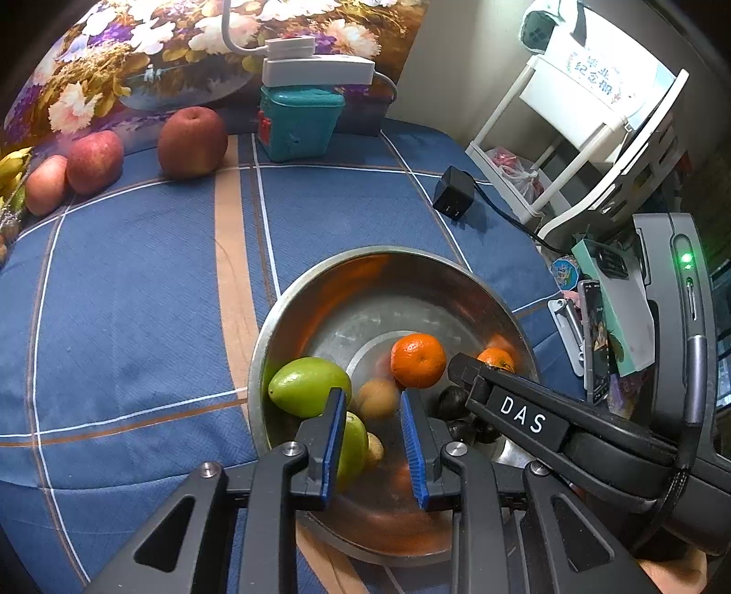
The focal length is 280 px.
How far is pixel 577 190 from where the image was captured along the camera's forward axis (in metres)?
0.559

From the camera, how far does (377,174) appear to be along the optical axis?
0.307 meters

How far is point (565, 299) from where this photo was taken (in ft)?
1.057

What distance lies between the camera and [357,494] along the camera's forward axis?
0.159 meters

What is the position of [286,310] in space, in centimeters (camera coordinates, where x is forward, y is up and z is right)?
(16.5, 0.7, -5.0)

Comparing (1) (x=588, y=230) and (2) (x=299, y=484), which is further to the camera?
(1) (x=588, y=230)

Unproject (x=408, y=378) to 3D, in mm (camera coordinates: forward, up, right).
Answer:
(185, -38, 26)

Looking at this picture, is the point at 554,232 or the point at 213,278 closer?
the point at 213,278

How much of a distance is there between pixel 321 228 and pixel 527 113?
62.0 centimetres

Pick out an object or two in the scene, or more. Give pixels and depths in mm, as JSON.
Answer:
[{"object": "black charger", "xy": [452, 198], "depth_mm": 295}, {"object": "teal box", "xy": [299, 121], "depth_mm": 224}, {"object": "green mango", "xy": [308, 386], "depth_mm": 145}, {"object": "steel bowl", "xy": [315, 292], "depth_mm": 184}, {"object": "small brown fruit", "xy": [377, 397], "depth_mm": 186}]

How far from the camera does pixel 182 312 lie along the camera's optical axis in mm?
168

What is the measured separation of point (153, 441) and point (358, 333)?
16.9 cm

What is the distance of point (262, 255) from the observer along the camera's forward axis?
20.9cm

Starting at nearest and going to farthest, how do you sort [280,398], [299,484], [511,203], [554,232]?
[299,484] → [280,398] → [554,232] → [511,203]

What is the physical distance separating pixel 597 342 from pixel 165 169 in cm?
53.5

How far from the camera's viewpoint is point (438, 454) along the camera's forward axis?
74 mm

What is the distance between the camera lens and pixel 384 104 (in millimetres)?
310

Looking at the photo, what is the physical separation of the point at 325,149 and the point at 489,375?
0.306 metres
